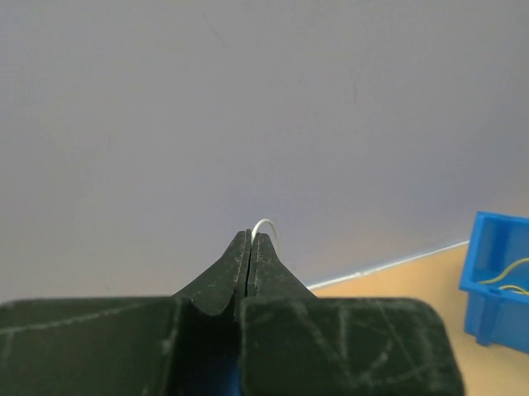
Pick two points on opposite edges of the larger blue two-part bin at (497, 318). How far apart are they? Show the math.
Physical size ≈ 17.5 cm
Edge pixels: (494, 214), (494, 342)
Apparent size = 342 - 214 = 128 px
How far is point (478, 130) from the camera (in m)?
0.463
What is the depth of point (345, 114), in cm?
41.7
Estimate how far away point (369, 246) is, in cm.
55.6
